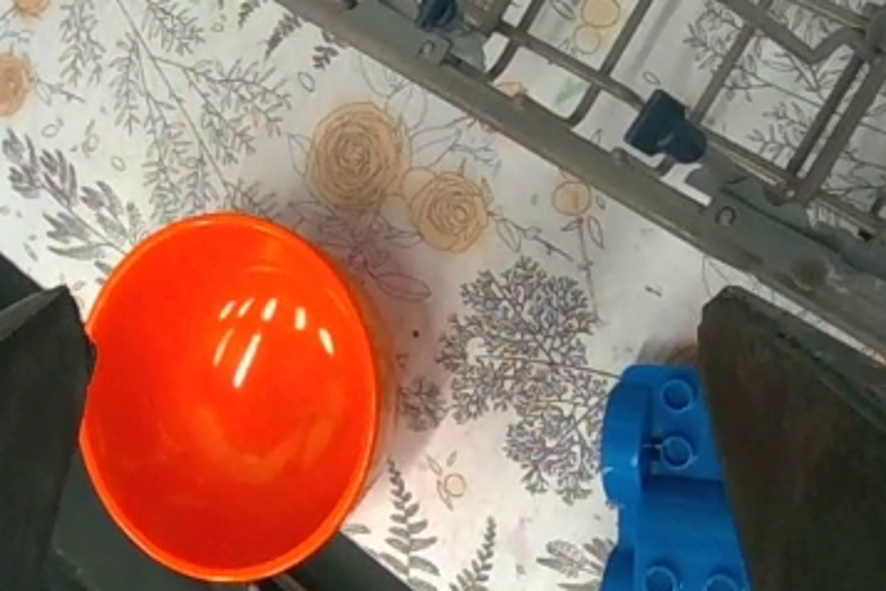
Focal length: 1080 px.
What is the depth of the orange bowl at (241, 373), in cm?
32.7
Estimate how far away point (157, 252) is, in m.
0.34
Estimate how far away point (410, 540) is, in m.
0.36
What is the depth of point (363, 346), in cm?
31.1
